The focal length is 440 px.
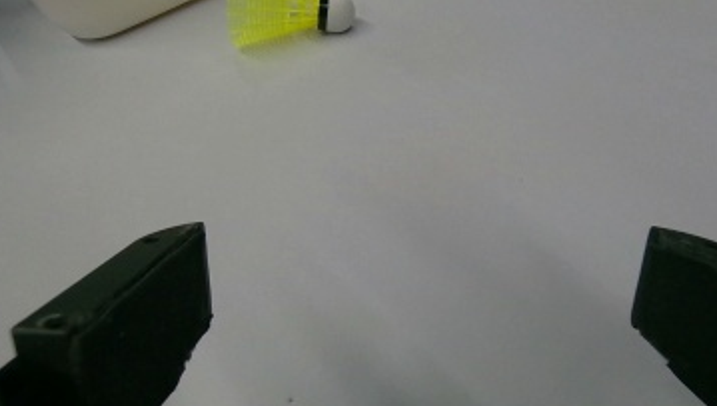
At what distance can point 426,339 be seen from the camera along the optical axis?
0.15 meters

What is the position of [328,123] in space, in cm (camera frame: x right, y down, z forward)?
(-1.6, -4.4, 24.1)

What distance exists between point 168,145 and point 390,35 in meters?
0.16

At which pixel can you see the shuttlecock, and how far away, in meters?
(284, 5), 0.291 meters

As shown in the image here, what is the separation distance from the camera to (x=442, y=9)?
311 mm

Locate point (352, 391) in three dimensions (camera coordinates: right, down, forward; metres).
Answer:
(-0.002, 0.063, 0.146)

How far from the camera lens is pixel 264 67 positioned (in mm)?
291

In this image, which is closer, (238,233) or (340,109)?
(238,233)

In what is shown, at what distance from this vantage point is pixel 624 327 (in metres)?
0.14

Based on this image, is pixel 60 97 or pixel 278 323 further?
pixel 60 97

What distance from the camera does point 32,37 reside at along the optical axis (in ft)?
1.22

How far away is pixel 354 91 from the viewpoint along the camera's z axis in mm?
259

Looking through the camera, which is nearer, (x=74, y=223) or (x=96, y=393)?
(x=96, y=393)

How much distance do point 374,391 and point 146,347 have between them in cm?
9.8

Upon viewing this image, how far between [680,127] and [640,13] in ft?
0.39

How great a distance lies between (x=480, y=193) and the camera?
19.2 cm

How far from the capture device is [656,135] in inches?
7.75

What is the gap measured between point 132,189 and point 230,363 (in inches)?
4.71
